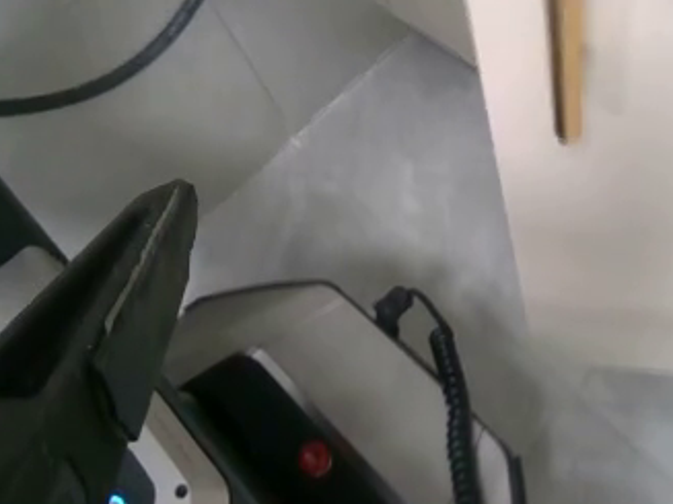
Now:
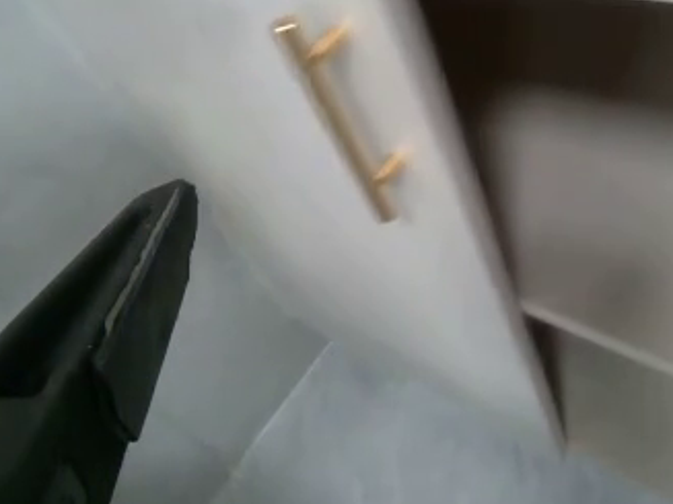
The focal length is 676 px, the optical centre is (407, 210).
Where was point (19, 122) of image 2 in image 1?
out of view
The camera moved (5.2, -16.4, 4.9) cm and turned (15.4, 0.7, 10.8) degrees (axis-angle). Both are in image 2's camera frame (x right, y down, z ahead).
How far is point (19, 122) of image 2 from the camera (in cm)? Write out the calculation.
Same point in image 1: out of view, so can't triangulate
Depth by eye: about 62.7 cm
